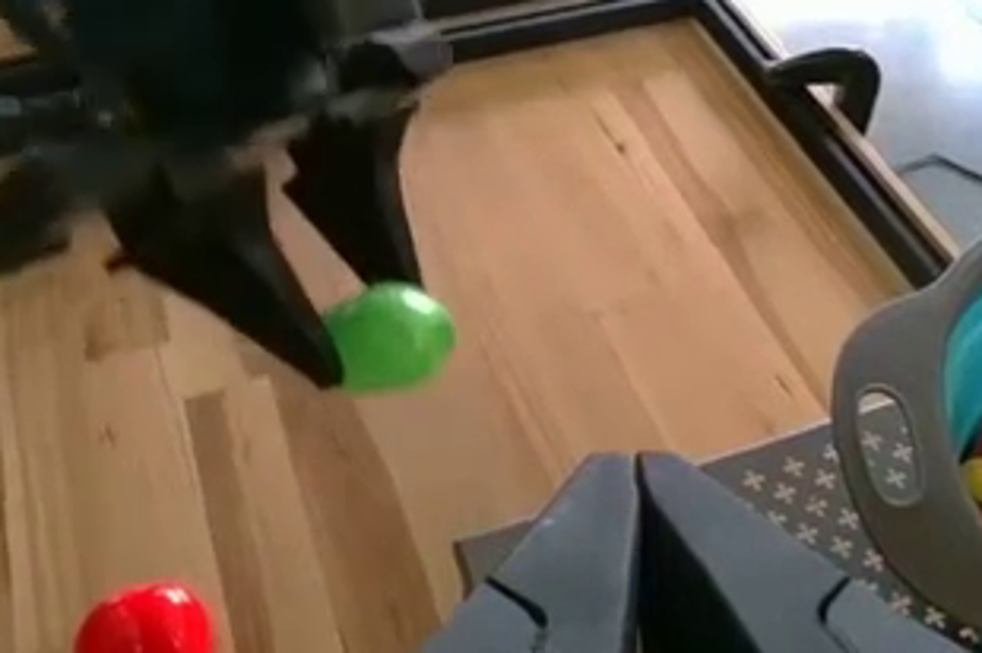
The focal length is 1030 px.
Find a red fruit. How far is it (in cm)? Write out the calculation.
Location: (144, 632)
Edge pixels: (74, 646), (210, 646)
Span in the image = 210 − 74 = 136 px
Physical span ≈ 5.4 cm
Distance from the camera = focal length × physical span ÷ span in the image = 1030 × 5.4 ÷ 136 = 40.9 cm
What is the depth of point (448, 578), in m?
0.466
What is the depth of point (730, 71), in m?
0.720
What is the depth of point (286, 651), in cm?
44.1
